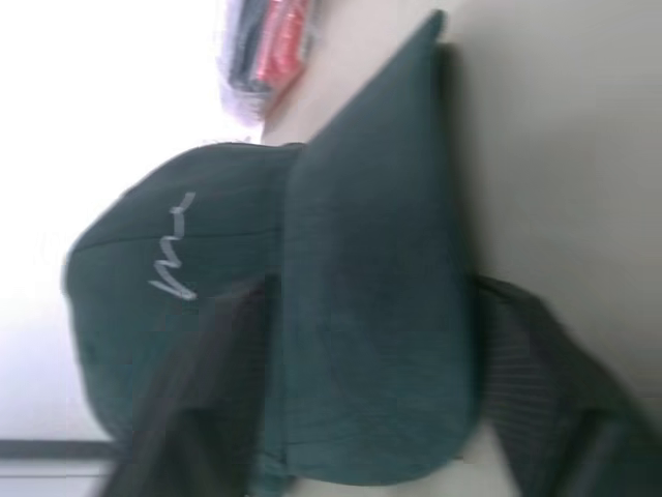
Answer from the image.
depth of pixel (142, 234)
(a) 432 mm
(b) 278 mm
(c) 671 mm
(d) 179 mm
(d) 179 mm

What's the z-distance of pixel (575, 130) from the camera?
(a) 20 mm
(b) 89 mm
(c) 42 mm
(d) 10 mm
(b) 89 mm

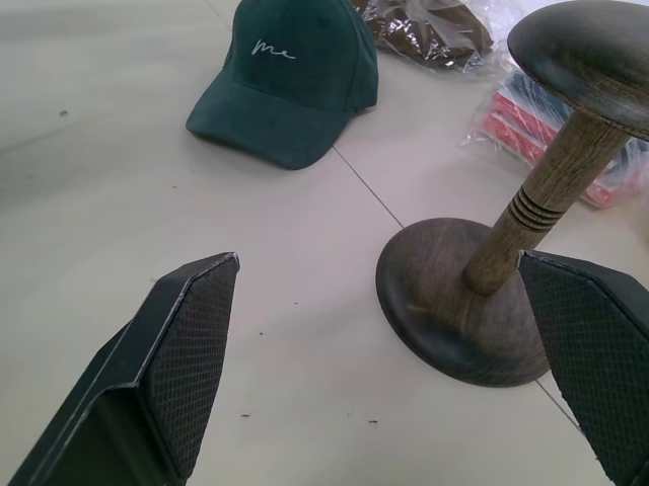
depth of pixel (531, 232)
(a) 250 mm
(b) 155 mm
(a) 250 mm

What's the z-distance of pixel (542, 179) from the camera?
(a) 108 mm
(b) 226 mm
(b) 226 mm

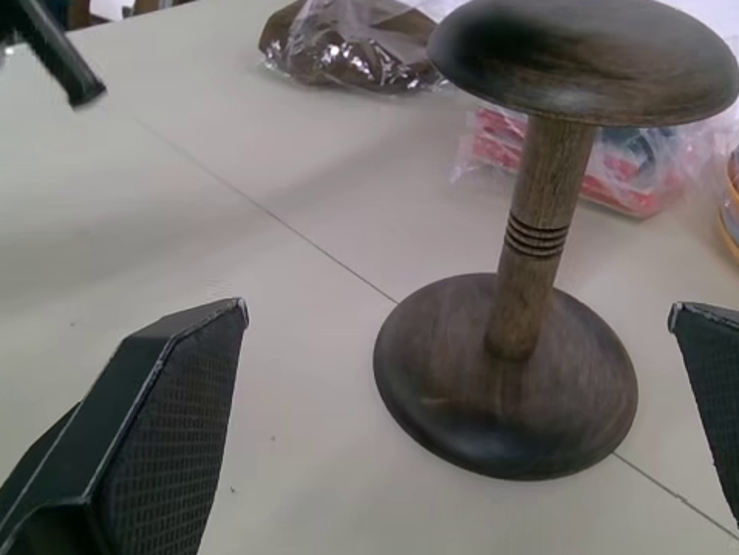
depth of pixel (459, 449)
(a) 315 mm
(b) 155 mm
(a) 315 mm

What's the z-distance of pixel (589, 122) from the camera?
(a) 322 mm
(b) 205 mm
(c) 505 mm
(b) 205 mm

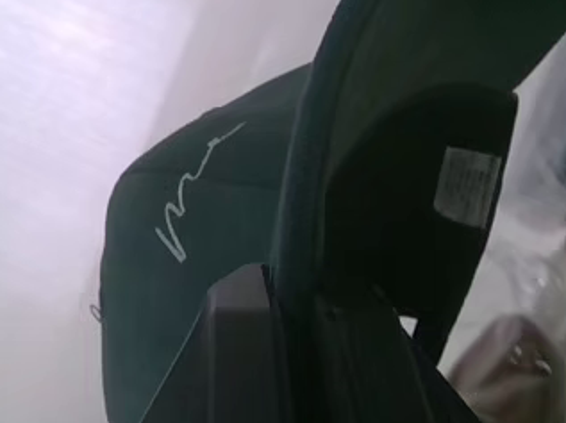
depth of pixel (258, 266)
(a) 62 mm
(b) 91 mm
(b) 91 mm

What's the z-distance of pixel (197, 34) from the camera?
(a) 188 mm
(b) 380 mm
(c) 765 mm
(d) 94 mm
(c) 765 mm

